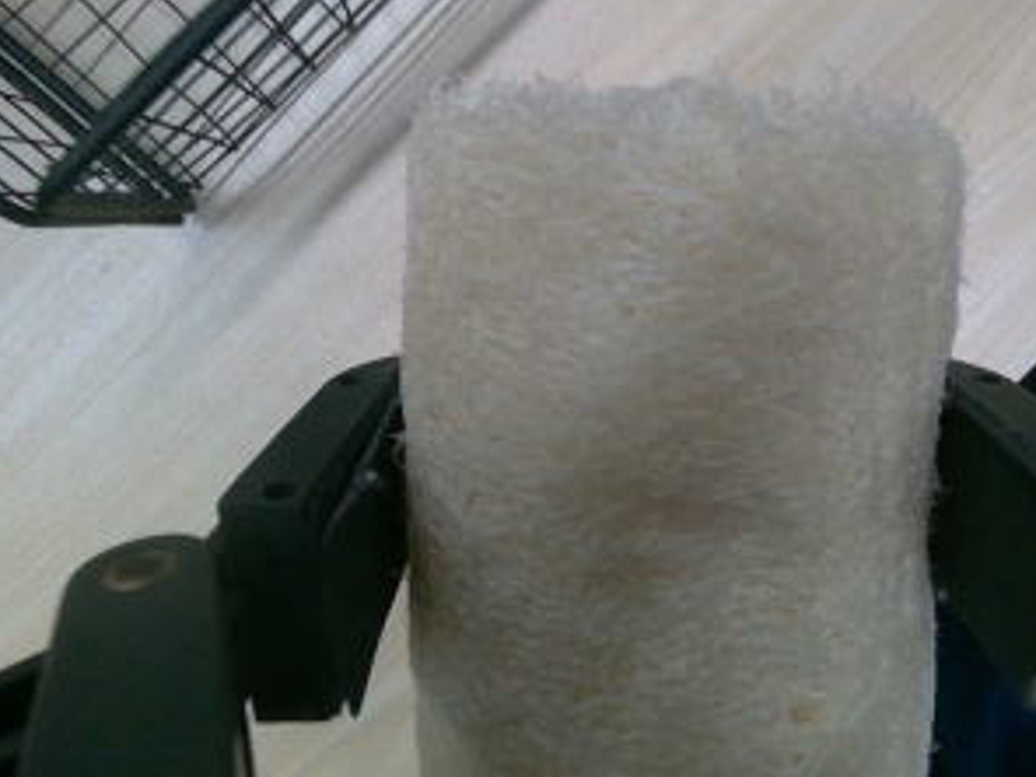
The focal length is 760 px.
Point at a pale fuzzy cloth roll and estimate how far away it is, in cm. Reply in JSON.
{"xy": [684, 239], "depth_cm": 6.7}
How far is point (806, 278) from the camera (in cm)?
6.9
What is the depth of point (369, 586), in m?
0.08
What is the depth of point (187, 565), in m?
0.06
